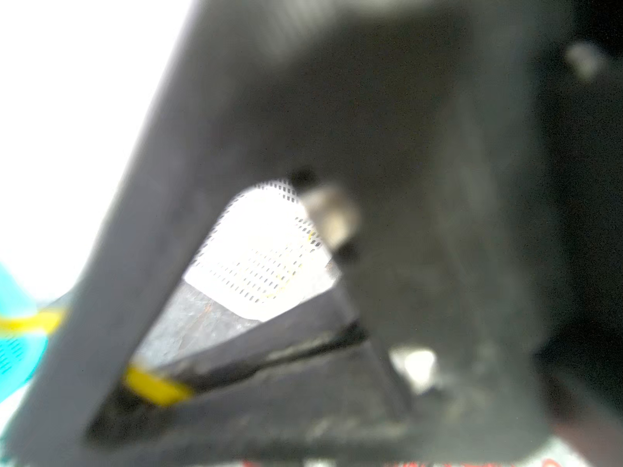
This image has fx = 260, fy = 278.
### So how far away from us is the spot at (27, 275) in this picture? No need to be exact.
40 centimetres

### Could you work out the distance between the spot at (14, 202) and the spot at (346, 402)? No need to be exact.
53 centimetres

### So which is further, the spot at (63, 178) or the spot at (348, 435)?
the spot at (63, 178)

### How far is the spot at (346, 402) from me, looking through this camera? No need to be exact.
5 centimetres

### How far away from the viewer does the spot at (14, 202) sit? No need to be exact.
37 centimetres

